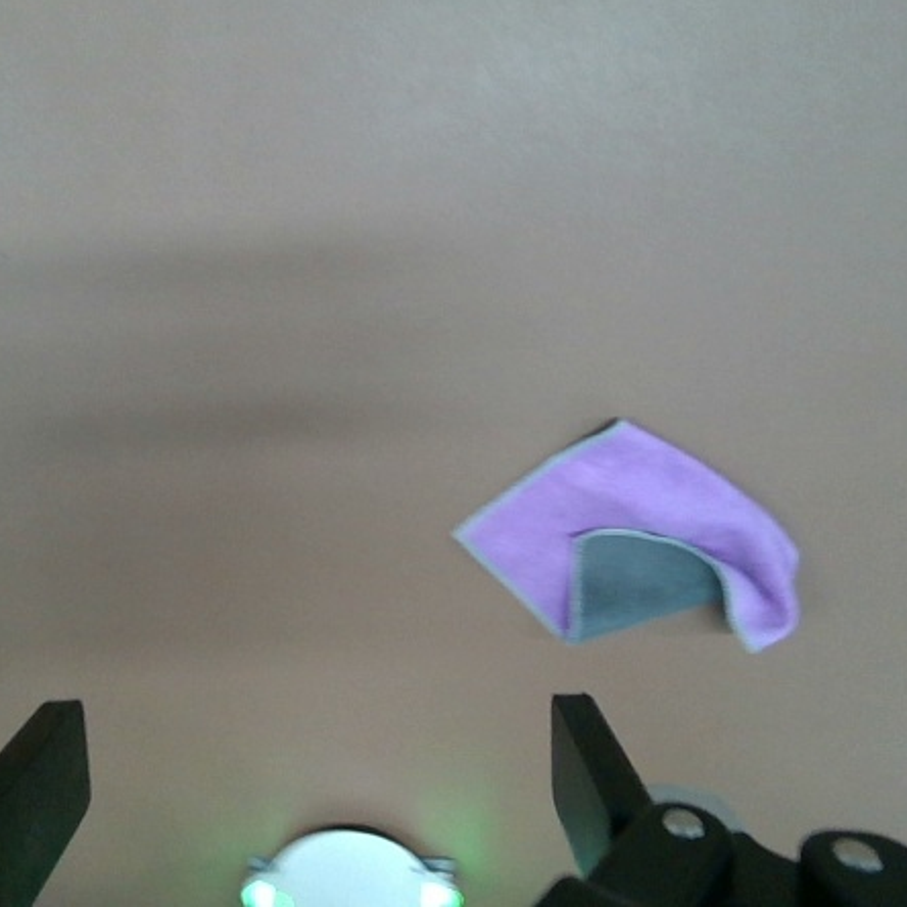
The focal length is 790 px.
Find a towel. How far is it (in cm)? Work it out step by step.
Pixel: (622, 534)
Opposite edges: (564, 641), (722, 478)
Apparent size = sqrt((722 - 564)**2 + (641 - 478)**2) = 227 px
Physical size ~ 17.1 cm
Depth = focal length * physical size / apparent size = 790 * 17.1 / 227 = 59.5 cm
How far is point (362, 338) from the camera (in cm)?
55.8
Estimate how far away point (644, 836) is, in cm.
10.2
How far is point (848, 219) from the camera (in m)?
0.518
